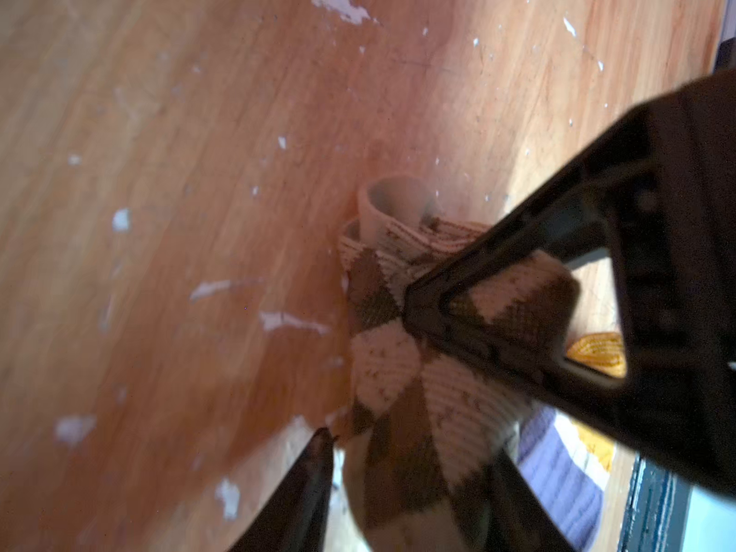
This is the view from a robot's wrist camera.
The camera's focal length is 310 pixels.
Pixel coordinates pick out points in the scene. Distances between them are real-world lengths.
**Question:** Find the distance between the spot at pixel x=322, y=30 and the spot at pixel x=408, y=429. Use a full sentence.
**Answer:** The direct distance between the spot at pixel x=322, y=30 and the spot at pixel x=408, y=429 works out to 0.122m.

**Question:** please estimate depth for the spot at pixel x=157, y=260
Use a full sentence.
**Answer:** The image puts the spot at pixel x=157, y=260 at a depth of 0.091m.

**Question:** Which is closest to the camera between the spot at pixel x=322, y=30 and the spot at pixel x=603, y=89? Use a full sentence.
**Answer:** The nearer to the camera, of the spot at pixel x=322, y=30 and the spot at pixel x=603, y=89, is the spot at pixel x=322, y=30.

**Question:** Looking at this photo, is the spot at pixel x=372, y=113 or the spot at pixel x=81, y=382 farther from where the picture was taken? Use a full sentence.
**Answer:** For the spot at pixel x=372, y=113 versus the spot at pixel x=81, y=382, the deeper object is the spot at pixel x=372, y=113.

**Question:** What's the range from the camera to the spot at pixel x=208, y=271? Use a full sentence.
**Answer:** The spot at pixel x=208, y=271 has a depth from the camera of 0.096m.

